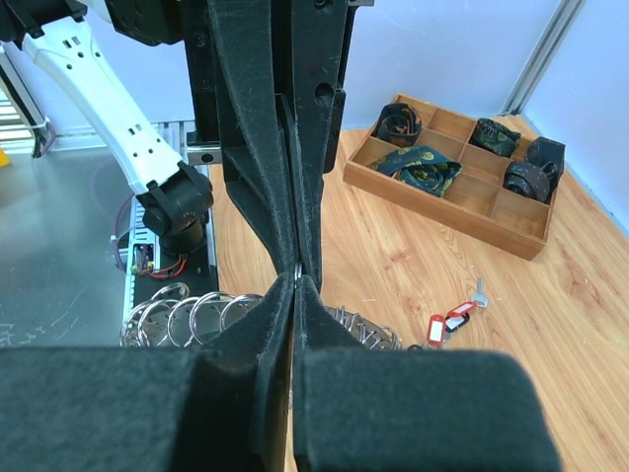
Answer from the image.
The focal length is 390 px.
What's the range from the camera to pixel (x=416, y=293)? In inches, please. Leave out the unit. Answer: 22.8
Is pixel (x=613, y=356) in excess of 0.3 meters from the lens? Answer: yes
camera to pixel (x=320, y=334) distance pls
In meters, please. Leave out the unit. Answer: 0.088
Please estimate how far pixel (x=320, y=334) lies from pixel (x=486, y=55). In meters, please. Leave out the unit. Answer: 0.902
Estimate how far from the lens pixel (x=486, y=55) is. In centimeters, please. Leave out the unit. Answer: 80.7
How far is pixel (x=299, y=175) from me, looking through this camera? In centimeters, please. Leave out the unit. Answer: 15.0
